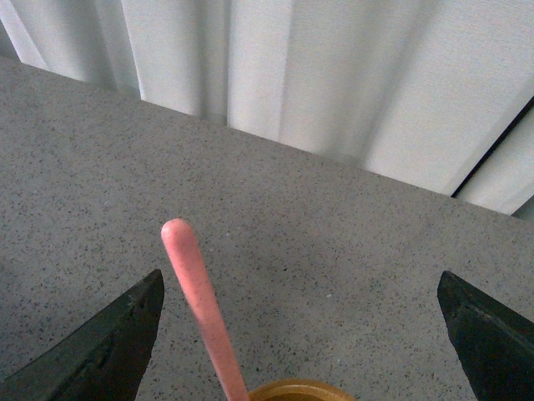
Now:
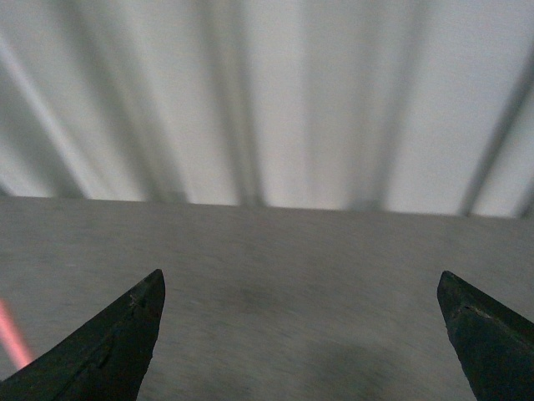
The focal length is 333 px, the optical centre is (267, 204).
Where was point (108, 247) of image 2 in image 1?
[22, 123]
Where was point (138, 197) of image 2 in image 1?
[81, 79]
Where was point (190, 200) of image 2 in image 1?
[140, 98]
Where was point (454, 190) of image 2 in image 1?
[449, 161]
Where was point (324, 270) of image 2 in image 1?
[269, 212]
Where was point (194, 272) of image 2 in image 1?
[113, 176]
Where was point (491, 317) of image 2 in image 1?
on the gripper
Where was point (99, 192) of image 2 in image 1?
[32, 58]
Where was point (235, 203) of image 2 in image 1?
[193, 115]
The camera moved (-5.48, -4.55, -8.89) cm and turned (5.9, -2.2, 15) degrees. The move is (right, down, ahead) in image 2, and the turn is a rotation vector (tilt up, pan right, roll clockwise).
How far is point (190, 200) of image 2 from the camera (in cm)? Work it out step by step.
In image 1: (140, 98)
Lens distortion: small
With the camera's turn undone = (140, 98) rotated by (-5.9, 2.2, -15) degrees = (139, 169)
Shift in x = 139 - 190 = -51 px
Pixels from centre = 139 - 267 = -128 px
Depth = (focal length · move right - pixels from centre · move ahead) / shift = (333 · (-5.48) - (-128) · (-8.89)) / (-51) = (-1824.84 - 1137.92) / (-51) = -2962.76 / (-51) = 58.1 cm
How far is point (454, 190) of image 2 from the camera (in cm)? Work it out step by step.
In image 1: (449, 161)
Lens distortion: small
With the camera's turn undone = (449, 161) rotated by (-5.9, 2.2, -15) degrees = (450, 147)
Shift in y = 147 - 190 = -43 px
Pixels from centre = 147 - 204 = -57 px
Depth = (focal length · move down - pixels from centre · move ahead) / shift = (333 · (-4.55) - (-57) · (-8.89)) / (-43) = (-1515.15 - 506.73) / (-43) = -2021.88 / (-43) = 47.0 cm
